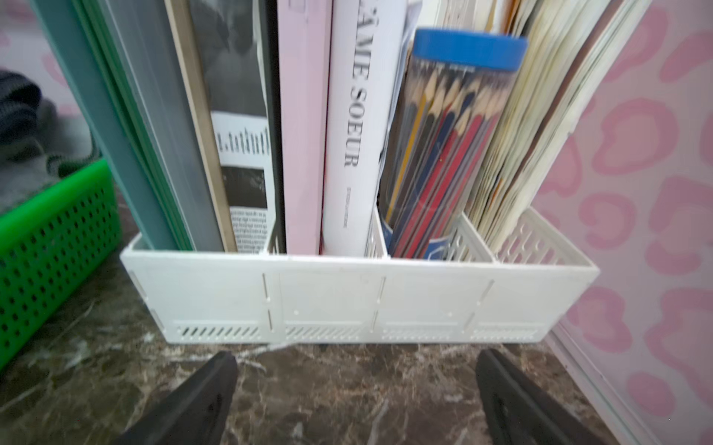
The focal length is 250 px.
| true distance the white rack seen at (348,296) to the spot at (467,284) | 9 cm. |
| depth of the white rack seen at (348,296) | 18 cm. |
| the spot at (253,417) depth | 17 cm. |
| the spot at (599,130)/the spot at (550,200) farther from lens | The spot at (550,200). |
